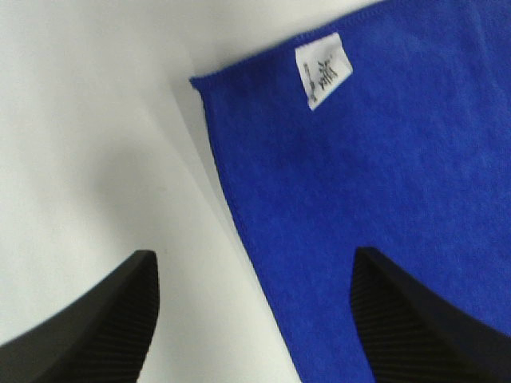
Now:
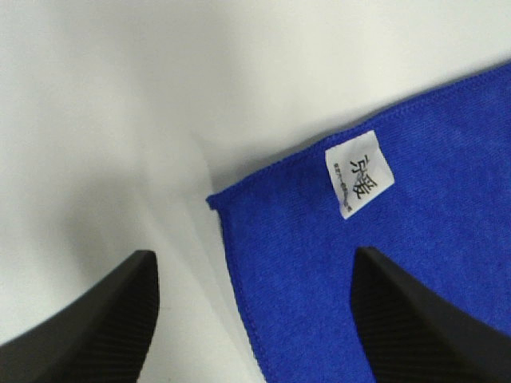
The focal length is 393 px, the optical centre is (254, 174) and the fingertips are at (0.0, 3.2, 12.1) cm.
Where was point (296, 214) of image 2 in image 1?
[271, 110]
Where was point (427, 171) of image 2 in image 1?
[387, 74]
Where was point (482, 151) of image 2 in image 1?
[437, 57]
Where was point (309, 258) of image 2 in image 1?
[283, 150]
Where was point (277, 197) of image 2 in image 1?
[254, 93]
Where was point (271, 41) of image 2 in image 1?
out of view
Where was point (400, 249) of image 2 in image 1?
[364, 146]
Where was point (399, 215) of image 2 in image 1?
[362, 114]
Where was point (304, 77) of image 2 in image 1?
out of view
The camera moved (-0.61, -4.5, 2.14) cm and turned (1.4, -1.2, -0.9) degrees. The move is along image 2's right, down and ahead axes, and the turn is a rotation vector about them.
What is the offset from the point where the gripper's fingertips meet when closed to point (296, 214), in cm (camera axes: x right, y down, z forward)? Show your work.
Same point in image 1: (271, 110)
Lens distortion: small
Corrected for the turn = (271, 110) rotated by (-1.4, 1.2, 0.9) degrees = (280, 120)
Disparity in y = 120 − 214 = -94 px
Pixels from centre = 120 − 174 = -54 px
Depth = (focal length × move down − pixels from centre × move ahead) / disparity = (393 × (-4.5) − (-54) × 2.14) / (-94) = (-1768.5 − (-115.56)) / (-94) = -1652.94 / (-94) = 17.6 cm
Right of the camera = (x − centre x) × depth / focal length = (296 − 254) × 17.6 / 393 = 1.9 cm
Down from the camera = (y − centre y) × depth / focal length = (214 − 174) × 17.6 / 393 = 1.8 cm
From the fingertips = (right, down, depth) − fingertips = (1.9, 1.8, 17.6) − (0.0, 3.2, 12.1) = (1.9, -1.4, 5.5) cm
Between the fingers? no
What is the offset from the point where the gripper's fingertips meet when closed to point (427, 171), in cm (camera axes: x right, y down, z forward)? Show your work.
Same point in image 1: (387, 74)
Lens distortion: small
Corrected for the turn = (387, 74) rotated by (-1.4, 1.2, 0.9) degrees = (397, 86)
Disparity in y = 86 − 171 = -85 px
Pixels from centre = 86 − 174 = -88 px
Depth = (focal length × move down − pixels from centre × move ahead) / disparity = (393 × (-4.5) − (-88) × 2.14) / (-85) = (-1768.5 − (-188.32)) / (-85) = -1580.18 / (-85) = 18.6 cm
Right of the camera = (x − centre x) × depth / focal length = (427 − 254) × 18.6 / 393 = 8.2 cm
Down from the camera = (y − centre y) × depth / focal length = (171 − 174) × 18.6 / 393 = -0.1 cm
From the fingertips = (right, down, depth) − fingertips = (8.2, -0.1, 18.6) − (0.0, 3.2, 12.1) = (8.2, -3.3, 6.5) cm
Between the fingers? no
